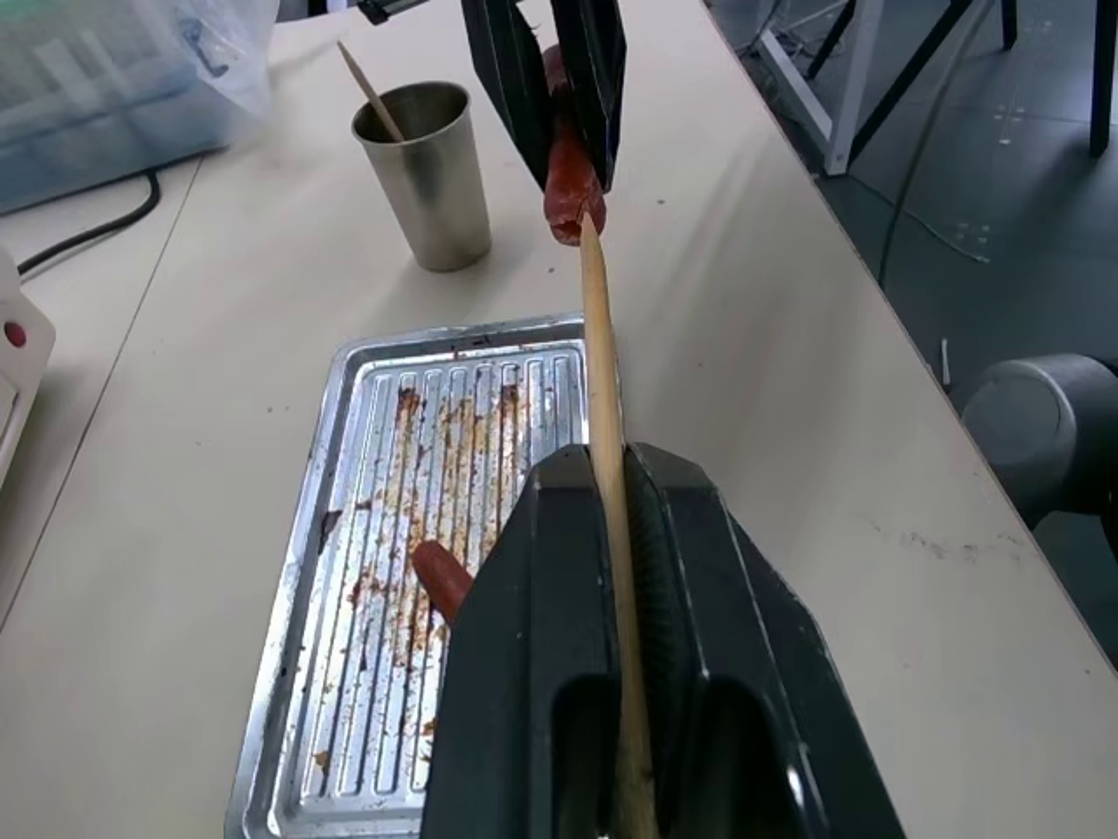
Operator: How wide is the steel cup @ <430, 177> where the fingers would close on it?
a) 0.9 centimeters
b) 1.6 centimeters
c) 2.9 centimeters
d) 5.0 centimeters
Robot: d
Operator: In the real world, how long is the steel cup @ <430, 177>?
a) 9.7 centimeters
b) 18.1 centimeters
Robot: a
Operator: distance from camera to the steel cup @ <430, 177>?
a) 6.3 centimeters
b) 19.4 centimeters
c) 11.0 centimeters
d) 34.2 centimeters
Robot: d
